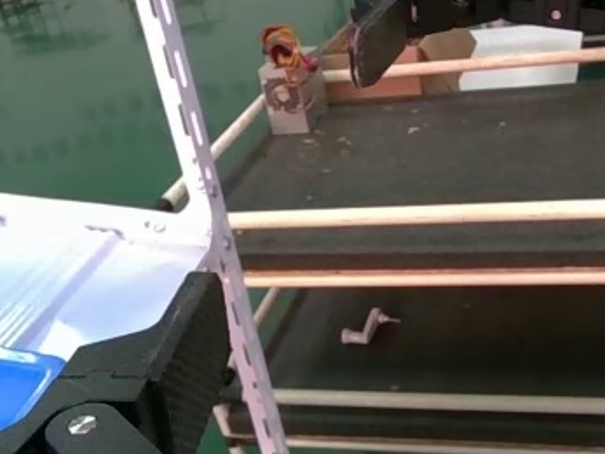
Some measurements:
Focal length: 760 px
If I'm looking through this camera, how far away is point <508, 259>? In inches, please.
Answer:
42.3in
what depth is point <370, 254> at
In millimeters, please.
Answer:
1161mm
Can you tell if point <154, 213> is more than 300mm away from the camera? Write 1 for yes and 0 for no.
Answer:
1
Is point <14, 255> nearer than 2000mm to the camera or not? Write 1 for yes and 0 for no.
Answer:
1
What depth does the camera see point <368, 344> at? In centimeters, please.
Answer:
150.4cm
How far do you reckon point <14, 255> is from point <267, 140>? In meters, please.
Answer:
0.965m
